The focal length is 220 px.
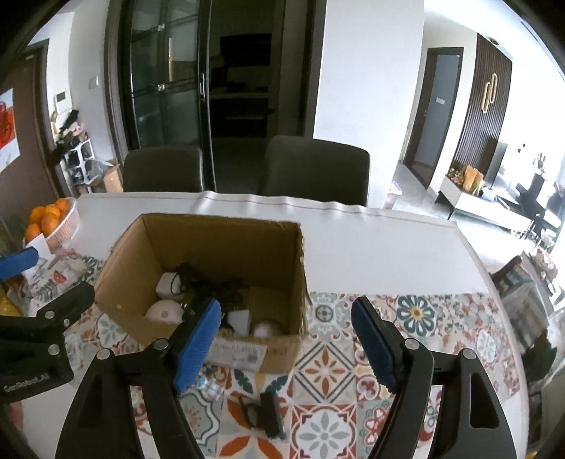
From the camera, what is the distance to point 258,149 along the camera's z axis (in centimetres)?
274.7

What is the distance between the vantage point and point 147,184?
630 millimetres

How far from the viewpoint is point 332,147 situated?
0.678 m

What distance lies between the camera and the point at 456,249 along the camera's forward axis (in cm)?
48.2

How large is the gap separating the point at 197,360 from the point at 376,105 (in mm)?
1426

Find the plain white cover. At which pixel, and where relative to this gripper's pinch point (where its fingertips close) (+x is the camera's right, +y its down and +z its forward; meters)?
(371, 247), offset (0.192, -0.026, 0.337)

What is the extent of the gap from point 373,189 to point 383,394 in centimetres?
145.4

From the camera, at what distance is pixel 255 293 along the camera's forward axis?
352 mm

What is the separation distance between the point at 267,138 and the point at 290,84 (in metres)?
0.459

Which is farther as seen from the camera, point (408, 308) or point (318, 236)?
point (318, 236)

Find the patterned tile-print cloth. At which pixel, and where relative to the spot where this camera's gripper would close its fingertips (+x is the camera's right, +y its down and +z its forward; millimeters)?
[335, 360], offset (73, 137, 154)

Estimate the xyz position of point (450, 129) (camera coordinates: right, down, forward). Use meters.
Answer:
(1.972, -1.365, 1.781)

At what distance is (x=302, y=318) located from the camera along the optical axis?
173 mm

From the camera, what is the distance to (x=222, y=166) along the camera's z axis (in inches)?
90.75

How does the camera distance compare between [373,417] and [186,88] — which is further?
[186,88]

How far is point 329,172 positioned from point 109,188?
1766mm

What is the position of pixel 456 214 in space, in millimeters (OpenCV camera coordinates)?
(2034, -337, 1986)

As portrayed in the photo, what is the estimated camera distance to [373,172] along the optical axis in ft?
4.478

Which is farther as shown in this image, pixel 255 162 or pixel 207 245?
pixel 255 162
